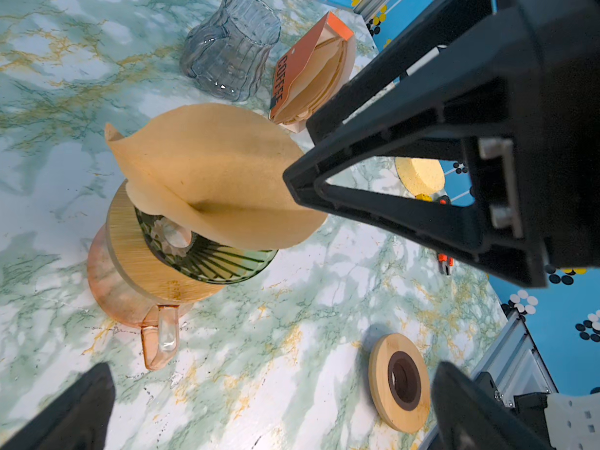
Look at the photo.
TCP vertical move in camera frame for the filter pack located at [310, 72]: up
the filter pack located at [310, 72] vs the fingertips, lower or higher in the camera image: higher
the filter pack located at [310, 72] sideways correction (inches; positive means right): +2
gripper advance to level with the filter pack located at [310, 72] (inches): 15
